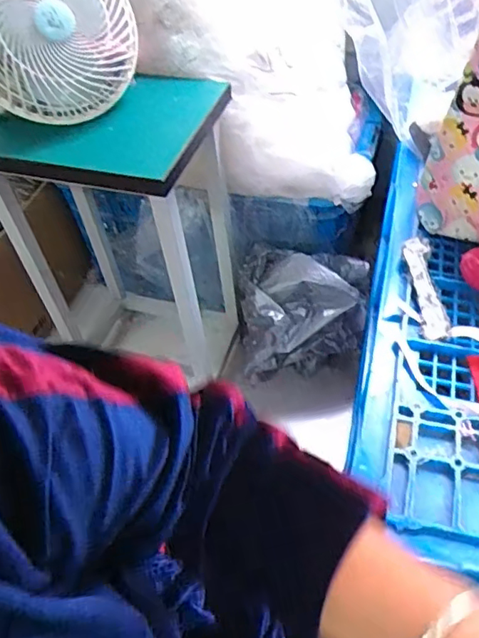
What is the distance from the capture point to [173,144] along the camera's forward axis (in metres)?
0.661

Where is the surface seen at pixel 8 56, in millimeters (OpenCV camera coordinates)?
(-274, -312, 648)

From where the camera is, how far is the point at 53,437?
0.254m

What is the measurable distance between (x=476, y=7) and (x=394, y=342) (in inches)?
14.19

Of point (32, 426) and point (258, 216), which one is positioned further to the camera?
point (258, 216)

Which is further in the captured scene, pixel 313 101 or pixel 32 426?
pixel 313 101

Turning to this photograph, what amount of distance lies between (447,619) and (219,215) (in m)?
0.822

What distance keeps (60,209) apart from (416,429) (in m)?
0.930

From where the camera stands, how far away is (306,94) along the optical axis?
2.766 ft

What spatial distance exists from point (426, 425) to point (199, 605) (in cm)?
25.3

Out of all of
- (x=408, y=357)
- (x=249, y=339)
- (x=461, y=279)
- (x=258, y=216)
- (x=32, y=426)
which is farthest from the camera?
(x=249, y=339)

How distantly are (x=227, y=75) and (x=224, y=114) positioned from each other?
0.175 feet

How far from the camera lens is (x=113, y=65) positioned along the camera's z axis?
0.691 m

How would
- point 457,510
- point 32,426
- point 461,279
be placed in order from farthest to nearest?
point 461,279
point 457,510
point 32,426

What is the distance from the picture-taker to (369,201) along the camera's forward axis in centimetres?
93.2

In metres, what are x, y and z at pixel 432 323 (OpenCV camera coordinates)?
(0.191, 0.004, 0.539)

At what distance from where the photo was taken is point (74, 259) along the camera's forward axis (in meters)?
1.310

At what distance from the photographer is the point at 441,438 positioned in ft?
1.492

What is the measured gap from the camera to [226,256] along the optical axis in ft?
3.540

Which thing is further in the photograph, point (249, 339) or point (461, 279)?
point (249, 339)

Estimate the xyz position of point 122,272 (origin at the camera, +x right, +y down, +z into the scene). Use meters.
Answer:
(-0.261, -0.105, 1.227)

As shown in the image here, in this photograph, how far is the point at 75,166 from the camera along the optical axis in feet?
2.134

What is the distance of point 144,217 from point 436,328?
2.052ft
